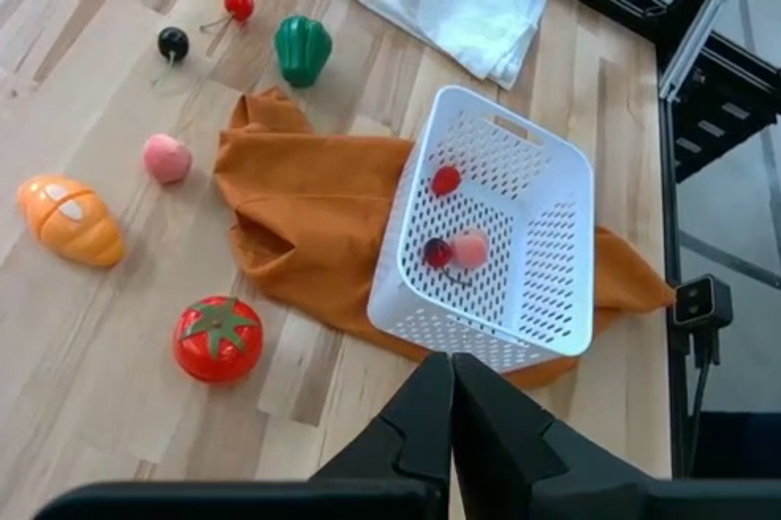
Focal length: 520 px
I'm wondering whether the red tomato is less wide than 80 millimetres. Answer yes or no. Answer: Yes
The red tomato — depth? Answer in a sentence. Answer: Its depth is about 307 millimetres.
